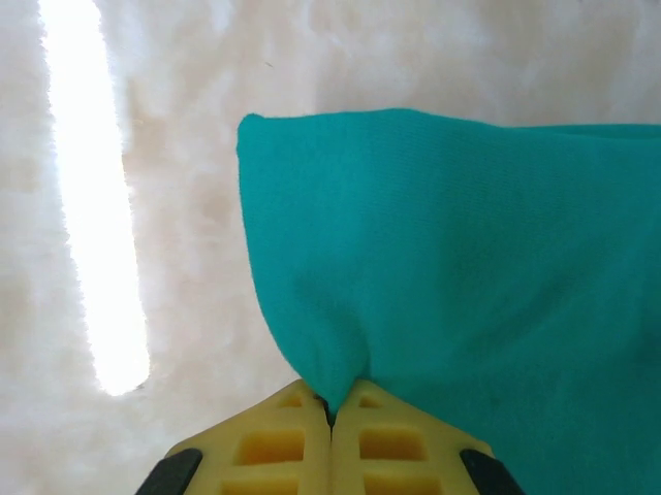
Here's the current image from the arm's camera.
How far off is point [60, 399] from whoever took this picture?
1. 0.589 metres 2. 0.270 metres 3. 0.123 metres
3. 0.123 metres
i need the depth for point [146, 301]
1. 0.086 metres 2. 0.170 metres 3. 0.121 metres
3. 0.121 metres
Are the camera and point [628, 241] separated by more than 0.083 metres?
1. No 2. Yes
2. Yes
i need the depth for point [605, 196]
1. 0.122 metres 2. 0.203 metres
1. 0.122 metres
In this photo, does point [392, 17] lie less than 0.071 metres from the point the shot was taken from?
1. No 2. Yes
1. No
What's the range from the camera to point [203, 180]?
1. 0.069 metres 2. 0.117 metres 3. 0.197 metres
2. 0.117 metres
